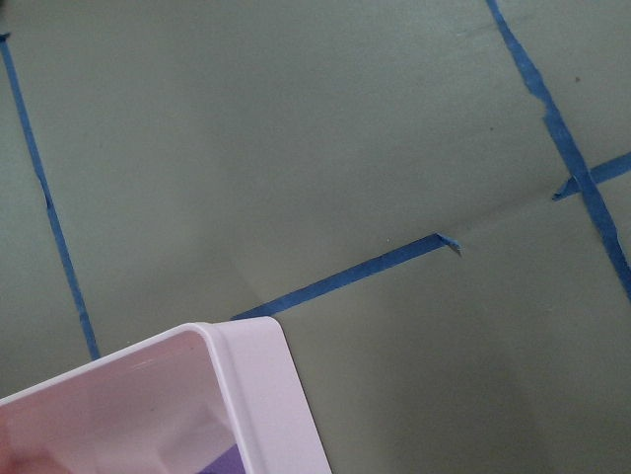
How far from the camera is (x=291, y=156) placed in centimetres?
33.9

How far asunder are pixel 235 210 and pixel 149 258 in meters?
0.090

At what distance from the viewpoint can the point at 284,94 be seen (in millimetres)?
341

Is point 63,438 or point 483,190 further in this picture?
point 63,438

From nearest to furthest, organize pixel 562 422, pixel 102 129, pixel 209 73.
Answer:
pixel 562 422 → pixel 209 73 → pixel 102 129

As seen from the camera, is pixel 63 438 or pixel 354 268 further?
pixel 63 438

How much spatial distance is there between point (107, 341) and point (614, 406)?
37.8 centimetres

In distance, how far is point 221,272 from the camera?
1.171 ft

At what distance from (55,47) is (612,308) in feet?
1.626

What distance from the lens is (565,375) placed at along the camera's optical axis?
0.902ft

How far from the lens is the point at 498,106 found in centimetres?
29.1

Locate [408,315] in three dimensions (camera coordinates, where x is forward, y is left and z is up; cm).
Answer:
(30.7, -6.3, -5.4)

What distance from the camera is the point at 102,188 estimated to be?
39.9 centimetres

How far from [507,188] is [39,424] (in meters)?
0.441

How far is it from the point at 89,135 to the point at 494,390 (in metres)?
0.385

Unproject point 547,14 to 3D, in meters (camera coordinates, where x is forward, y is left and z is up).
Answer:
(0.282, -0.144, 0.137)

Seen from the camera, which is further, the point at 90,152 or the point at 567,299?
the point at 90,152

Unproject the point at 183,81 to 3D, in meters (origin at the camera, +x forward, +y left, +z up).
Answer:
(0.372, 0.108, 0.126)

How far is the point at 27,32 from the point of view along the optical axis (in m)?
0.435

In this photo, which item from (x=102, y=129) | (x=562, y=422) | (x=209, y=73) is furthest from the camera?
(x=102, y=129)

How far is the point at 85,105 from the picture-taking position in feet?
1.339

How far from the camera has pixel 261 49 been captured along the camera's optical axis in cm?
34.9

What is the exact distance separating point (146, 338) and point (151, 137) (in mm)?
168
